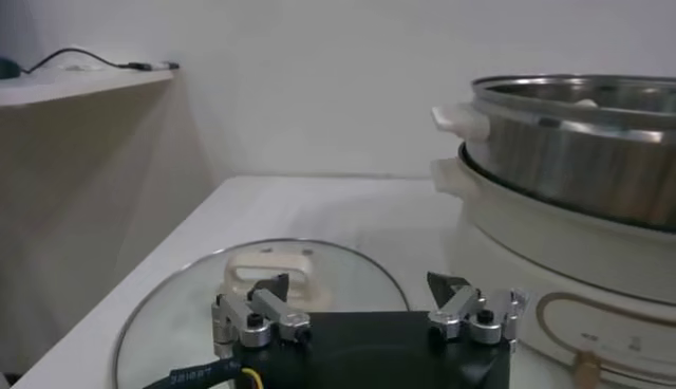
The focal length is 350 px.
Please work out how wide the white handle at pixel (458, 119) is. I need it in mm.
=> 46
